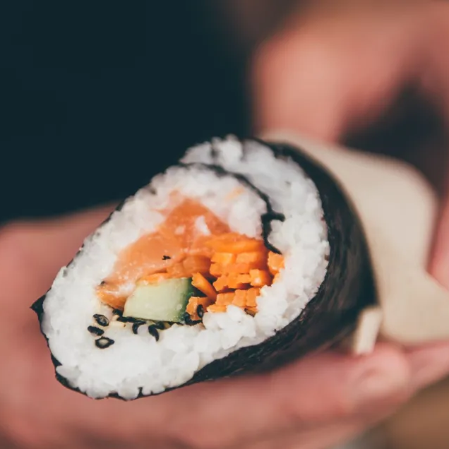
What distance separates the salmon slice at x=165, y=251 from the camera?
Around 17.3 centimeters
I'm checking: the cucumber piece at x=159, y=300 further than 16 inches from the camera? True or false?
False
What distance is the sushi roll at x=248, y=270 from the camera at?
Around 16.9 centimeters
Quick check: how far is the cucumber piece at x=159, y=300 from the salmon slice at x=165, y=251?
Around 1.2 centimeters
